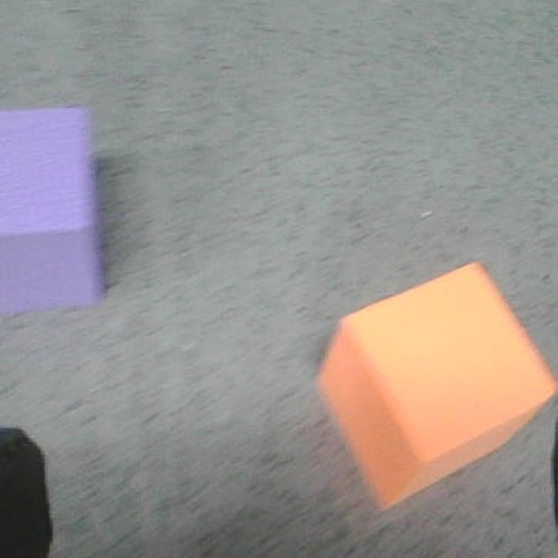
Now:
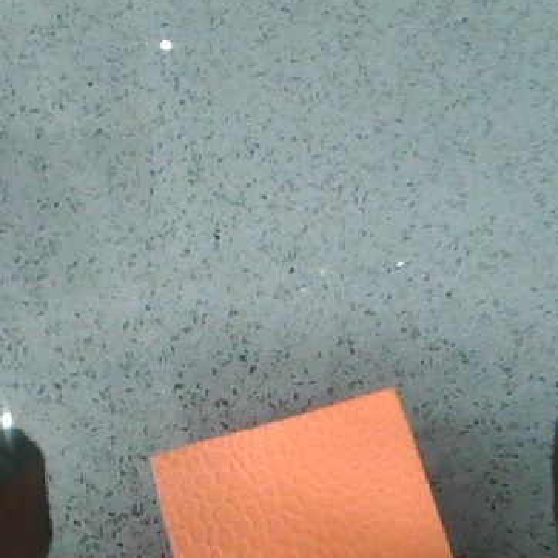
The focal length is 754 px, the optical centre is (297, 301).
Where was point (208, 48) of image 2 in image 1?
[260, 81]
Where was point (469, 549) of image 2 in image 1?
hidden
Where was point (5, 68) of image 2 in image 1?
[117, 108]
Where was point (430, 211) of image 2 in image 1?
[444, 177]
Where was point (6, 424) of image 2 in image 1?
[188, 351]
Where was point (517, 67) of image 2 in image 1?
[480, 75]
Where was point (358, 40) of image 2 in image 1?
[366, 67]
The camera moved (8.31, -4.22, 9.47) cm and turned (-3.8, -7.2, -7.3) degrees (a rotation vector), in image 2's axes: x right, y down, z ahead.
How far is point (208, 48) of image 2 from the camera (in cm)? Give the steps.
In image 1: (260, 81)
Lens distortion: small
Without the rotation = (260, 81) rotated by (3.8, 7.2, 7.3) degrees = (387, 28)
Disparity in x = 387 - 208 = 179 px
Pixels from centre = 387 - 297 = 90 px
Depth = (focal length × move right - pixels from centre × move ahead) / disparity = (754 × 8.31 - 90 × 9.47) / 179 = (6265.74 - 852.3) / 179 = 5413.44 / 179 = 30.2 cm
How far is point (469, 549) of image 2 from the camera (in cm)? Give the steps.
In image 1: hidden, so can't triangulate
Depth by eye ≈ 22.3 cm
